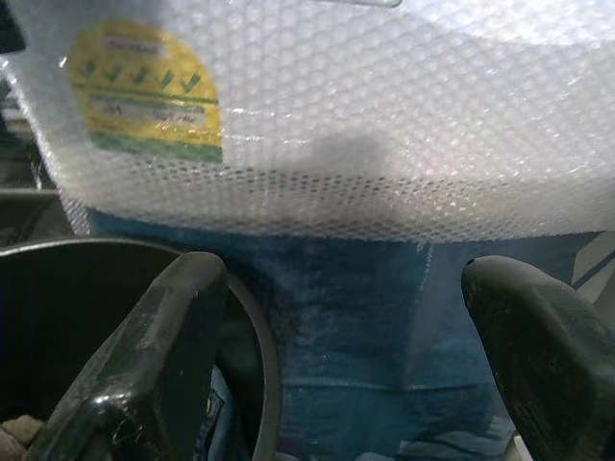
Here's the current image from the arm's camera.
Depth check: which is nearer the camera, the point at (202, 84) or the point at (573, 271)?
Answer:
It looks like the point at (202, 84) is nearer.
i need the depth for the point at (427, 49)
Answer:
Maybe 8.0 inches.
Is the gap between the camera and the point at (376, 133) smaller than 12 inches?
Answer:
Yes
the depth at the point at (403, 374)?
Answer:
The point at (403, 374) sits about 16.8 inches away.
How much further away from here is the point at (128, 193) than the point at (595, 67)?
Answer:
by 2.5 inches
